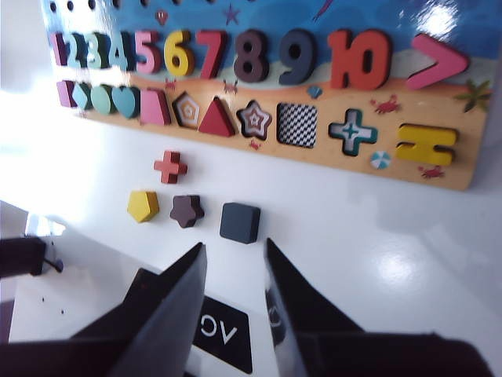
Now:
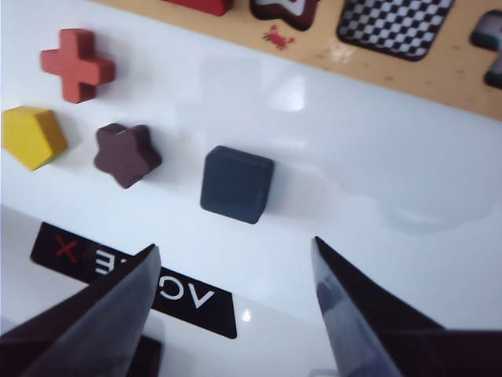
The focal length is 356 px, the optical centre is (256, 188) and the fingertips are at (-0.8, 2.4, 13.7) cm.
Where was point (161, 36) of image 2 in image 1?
[208, 151]
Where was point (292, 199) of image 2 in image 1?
[269, 229]
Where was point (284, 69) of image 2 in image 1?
[259, 159]
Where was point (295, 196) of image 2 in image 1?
[271, 228]
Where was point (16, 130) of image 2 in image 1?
[136, 200]
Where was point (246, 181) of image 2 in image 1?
[242, 216]
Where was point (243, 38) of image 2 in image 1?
[240, 146]
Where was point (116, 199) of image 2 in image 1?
[178, 238]
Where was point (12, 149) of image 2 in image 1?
[131, 211]
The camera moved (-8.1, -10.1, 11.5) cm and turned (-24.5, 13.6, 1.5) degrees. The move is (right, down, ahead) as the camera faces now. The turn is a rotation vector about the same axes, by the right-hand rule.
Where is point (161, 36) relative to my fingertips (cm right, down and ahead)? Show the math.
In image 1: (208, 151)
Lens distortion: small
With the camera's turn undone = (208, 151) rotated by (24.5, -13.6, -1.5) degrees = (97, -28)
Shift in x = 97 - 161 = -64 px
Pixels from centre = 97 - 256 = -159 px
Depth = (focal length × move right - pixels from centre × move ahead) / shift = (356 × (-8.1) - (-159) × 11.5) / (-64) = (-2883.6 - (-1828.5)) / (-64) = -1055.1 / (-64) = 16.5 cm
Right of the camera = (x - centre x) × depth / focal length = (161 - 256) × 16.5 / 356 = -4.4 cm
Down from the camera = (y - centre y) × depth / focal length = (36 - 188) × 16.5 / 356 = -7.0 cm
Offset = (right, down, depth) - fingertips = (-4.4, -7.0, 16.5) - (-0.8, 2.4, 13.7) = (-3.6, -9.4, 2.8) cm
Between the fingers? no
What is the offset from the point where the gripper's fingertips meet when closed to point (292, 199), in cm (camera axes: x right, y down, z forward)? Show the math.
In image 1: (269, 229)
Lens distortion: small
With the camera's turn undone = (269, 229) rotated by (24.5, -13.6, -1.5) degrees = (180, 72)
Shift in y = 72 - 199 = -127 px
Pixels from centre = 72 - 188 = -116 px
Depth = (focal length × move down - pixels from centre × move ahead) / shift = (356 × (-10.1) - (-116) × 11.5) / (-127) = (-3595.6 - (-1334)) / (-127) = -2261.6 / (-127) = 17.8 cm
Right of the camera = (x - centre x) × depth / focal length = (292 - 256) × 17.8 / 356 = 1.8 cm
Down from the camera = (y - centre y) × depth / focal length = (199 - 188) × 17.8 / 356 = 0.6 cm
Offset = (right, down, depth) - fingertips = (1.8, 0.6, 17.8) - (-0.8, 2.4, 13.7) = (2.6, -1.8, 4.1) cm
Between the fingers? no
